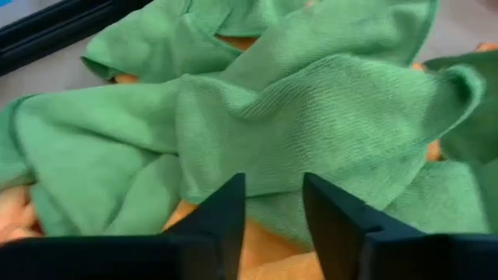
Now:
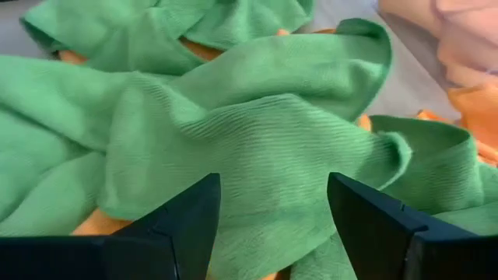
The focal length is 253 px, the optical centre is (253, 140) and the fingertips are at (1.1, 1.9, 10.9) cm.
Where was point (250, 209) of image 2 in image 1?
[325, 168]
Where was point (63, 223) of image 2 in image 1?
[157, 217]
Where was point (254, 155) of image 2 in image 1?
[317, 118]
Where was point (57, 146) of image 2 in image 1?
[134, 156]
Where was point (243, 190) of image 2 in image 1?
[314, 152]
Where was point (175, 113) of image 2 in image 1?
[230, 101]
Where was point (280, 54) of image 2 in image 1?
[315, 21]
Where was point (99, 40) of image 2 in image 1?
[145, 57]
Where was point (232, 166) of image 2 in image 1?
[297, 132]
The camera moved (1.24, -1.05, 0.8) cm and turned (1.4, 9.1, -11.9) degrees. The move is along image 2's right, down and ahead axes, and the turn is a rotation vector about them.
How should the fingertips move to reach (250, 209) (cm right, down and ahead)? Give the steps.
Match in image 1: (325, 168)
Lens distortion: small
Without the rotation = (325, 168) rotated by (-1.4, -9.1, 11.9) degrees = (276, 183)
Disparity in x = 276 - 250 = 26 px
Pixels from centre = 276 - 253 = 23 px
Depth = (focal length * move right - pixels from centre * move ahead) / disparity = (253 * 1.24 - 23 * 0.8) / 26 = (313.72 - 18.4) / 26 = 295.32 / 26 = 11.4 cm
Right of the camera = (x - centre x) * depth / focal length = (250 - 253) * 11.4 / 253 = -0.1 cm
Down from the camera = (y - centre y) * depth / focal length = (209 - 140) * 11.4 / 253 = 3.1 cm
From the fingertips = (right, down, depth) - fingertips = (-0.1, 3.1, 11.4) - (1.1, 1.9, 10.9) = (-1.2, 1.2, 0.5) cm
Would closing now pinch that exact spot? maybe
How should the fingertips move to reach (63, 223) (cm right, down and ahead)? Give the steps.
Match in image 1: (157, 217)
Lens distortion: small, but the shift is too small to rely on once the turn is undone
Depth by eye: about 14.7 cm
Right of the camera: about -11.2 cm
Down from the camera: about 4.9 cm
From the fingertips = (right, down, depth) - fingertips = (-11.2, 4.9, 14.7) - (1.1, 1.9, 10.9) = (-12.3, 3.0, 3.8) cm
Would closing now pinch that exact spot? no
